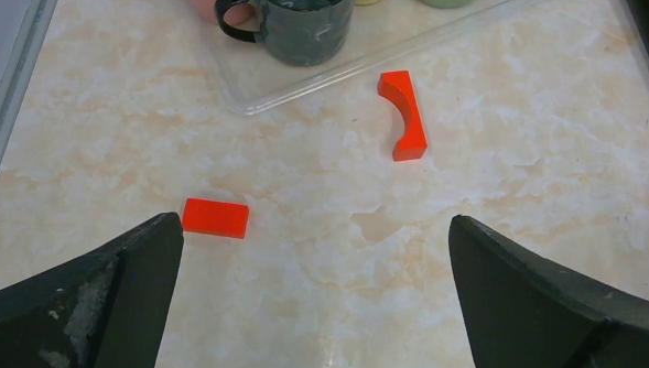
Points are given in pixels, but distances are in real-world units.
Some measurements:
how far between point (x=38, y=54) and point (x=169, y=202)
It comes to 8 inches.
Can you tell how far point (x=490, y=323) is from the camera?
Estimated at 5 inches.
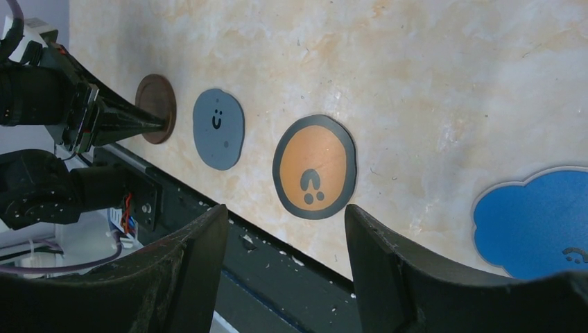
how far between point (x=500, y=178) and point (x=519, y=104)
It comes to 2 inches.
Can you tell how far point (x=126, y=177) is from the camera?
Estimated at 17 inches.
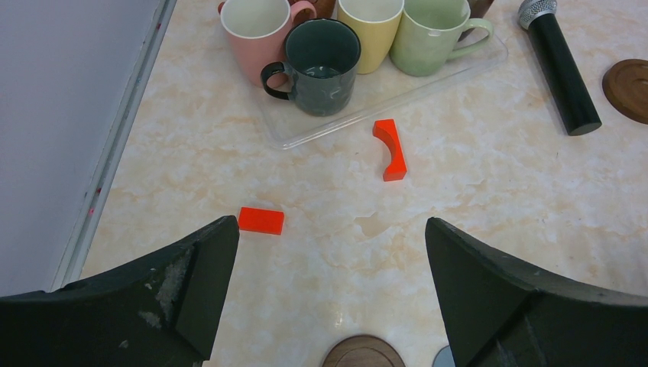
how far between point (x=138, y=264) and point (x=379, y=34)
It comes to 15 inches.
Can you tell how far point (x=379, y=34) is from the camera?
Estimated at 16 inches.
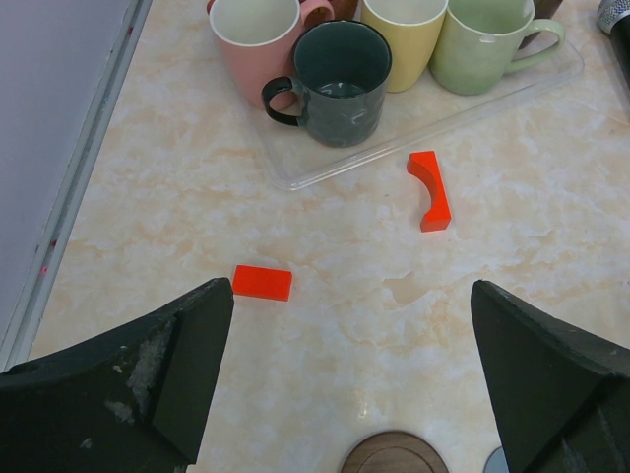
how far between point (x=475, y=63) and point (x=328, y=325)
It comes to 12 inches.
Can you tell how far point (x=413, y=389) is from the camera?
Estimated at 14 inches.
